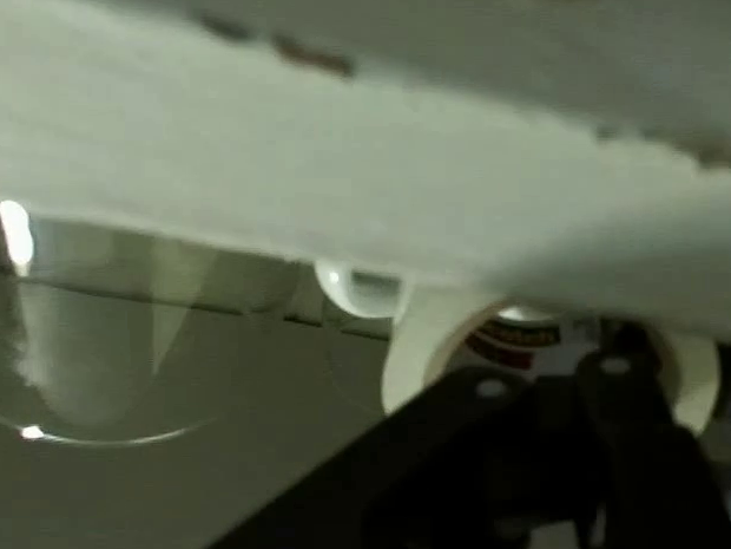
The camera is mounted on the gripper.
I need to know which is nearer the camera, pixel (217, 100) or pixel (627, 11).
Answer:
Pixel (217, 100)
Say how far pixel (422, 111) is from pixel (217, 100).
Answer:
0.016 metres
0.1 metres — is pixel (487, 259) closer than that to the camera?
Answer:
Yes
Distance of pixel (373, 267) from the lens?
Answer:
0.081 metres
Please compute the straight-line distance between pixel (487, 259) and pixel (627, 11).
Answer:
0.041 metres
